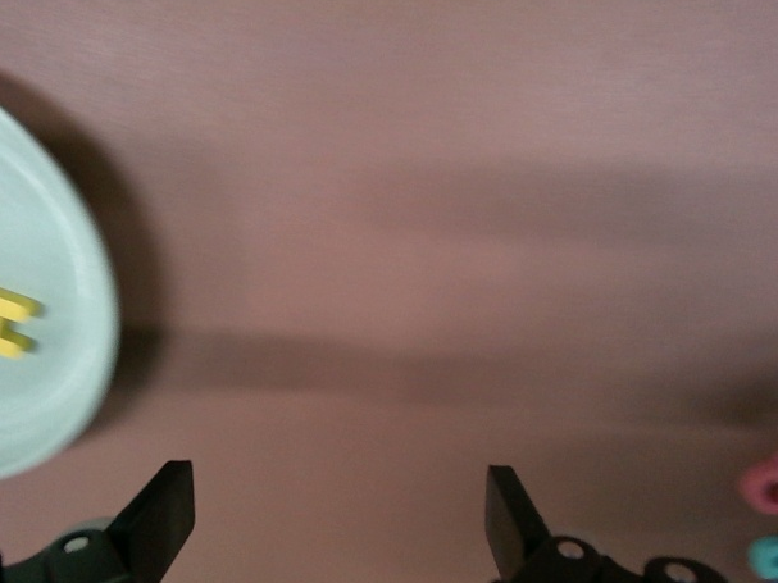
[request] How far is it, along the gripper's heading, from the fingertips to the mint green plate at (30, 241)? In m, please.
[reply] 0.068m
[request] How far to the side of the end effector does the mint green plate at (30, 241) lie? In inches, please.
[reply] 5.7in left
